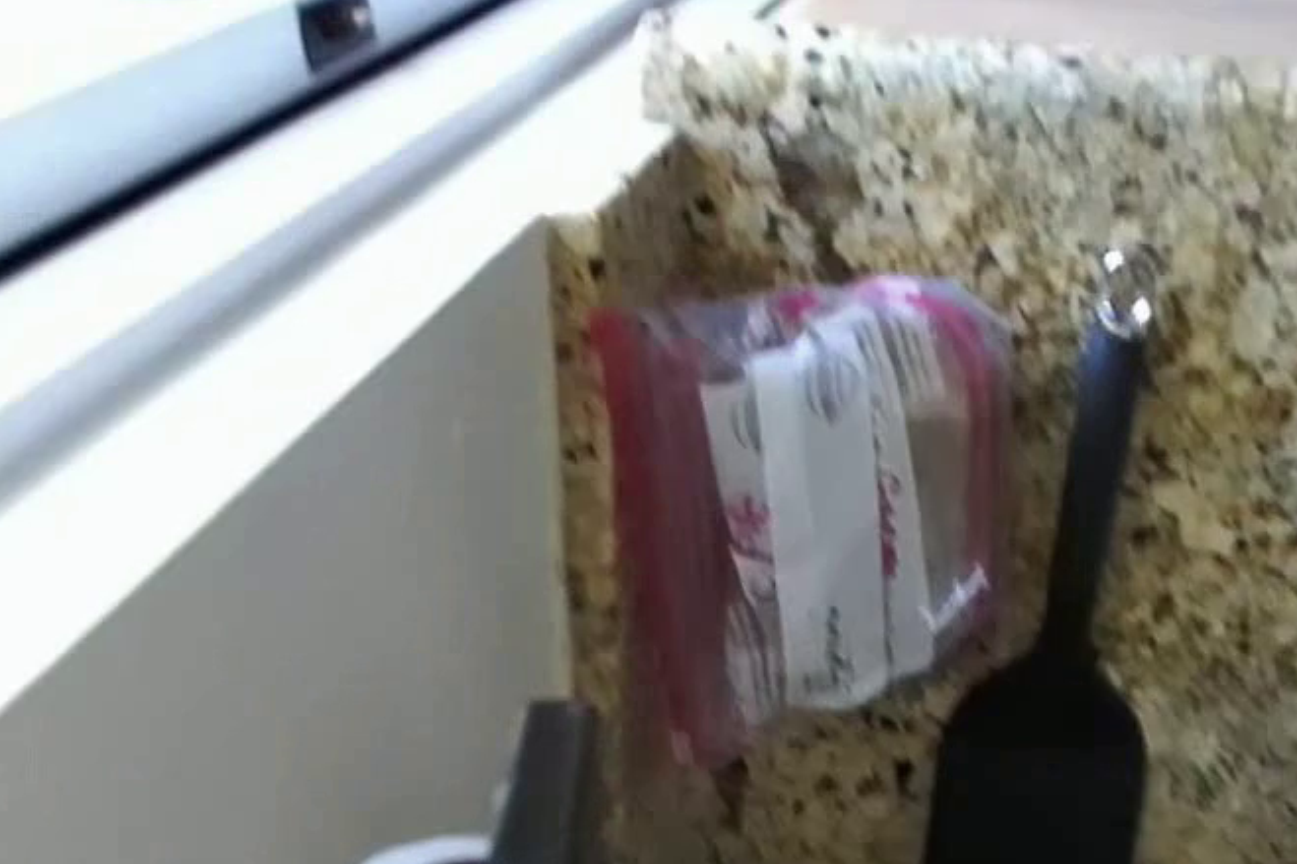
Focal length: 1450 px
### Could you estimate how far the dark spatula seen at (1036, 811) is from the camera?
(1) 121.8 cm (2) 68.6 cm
2

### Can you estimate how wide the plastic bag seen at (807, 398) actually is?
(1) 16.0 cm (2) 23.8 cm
1

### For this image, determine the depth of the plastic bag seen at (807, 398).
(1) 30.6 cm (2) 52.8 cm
2

